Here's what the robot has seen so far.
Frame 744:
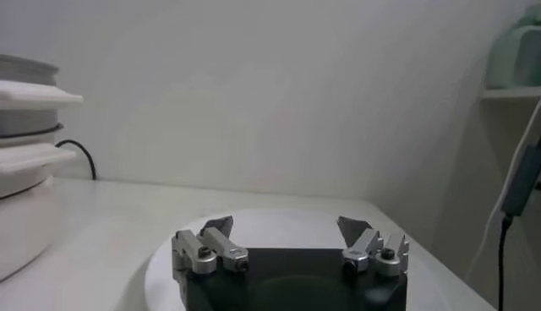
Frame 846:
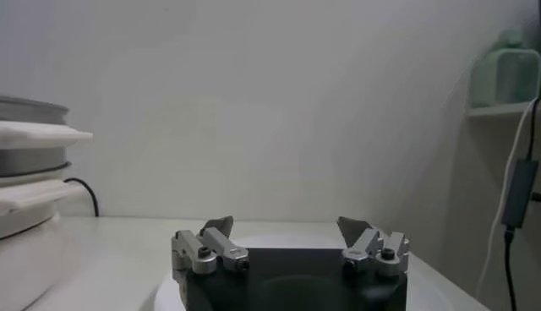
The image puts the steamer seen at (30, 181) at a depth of 0.28 metres.
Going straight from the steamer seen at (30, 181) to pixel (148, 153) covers 0.33 metres.
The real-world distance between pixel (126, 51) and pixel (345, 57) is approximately 0.48 metres.
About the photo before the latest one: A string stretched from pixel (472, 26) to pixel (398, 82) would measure 0.19 metres.
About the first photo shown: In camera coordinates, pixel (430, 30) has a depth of 0.58 metres.
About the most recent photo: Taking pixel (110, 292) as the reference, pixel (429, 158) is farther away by 0.32 metres.
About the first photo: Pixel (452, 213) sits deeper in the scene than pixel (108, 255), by 0.33 metres.
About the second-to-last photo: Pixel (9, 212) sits 0.27 metres from the camera.
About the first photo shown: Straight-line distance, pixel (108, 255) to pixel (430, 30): 0.71 metres.
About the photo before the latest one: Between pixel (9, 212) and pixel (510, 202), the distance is 0.70 metres.
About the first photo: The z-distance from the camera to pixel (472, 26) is 0.59 metres.
